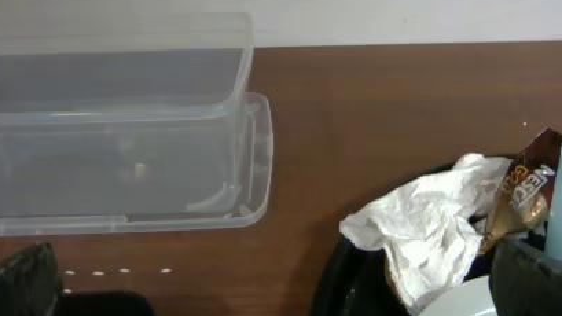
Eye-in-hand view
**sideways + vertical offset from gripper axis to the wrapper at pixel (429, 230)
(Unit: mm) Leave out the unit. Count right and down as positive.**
(92, 114)

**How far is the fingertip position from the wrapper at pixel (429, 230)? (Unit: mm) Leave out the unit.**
201

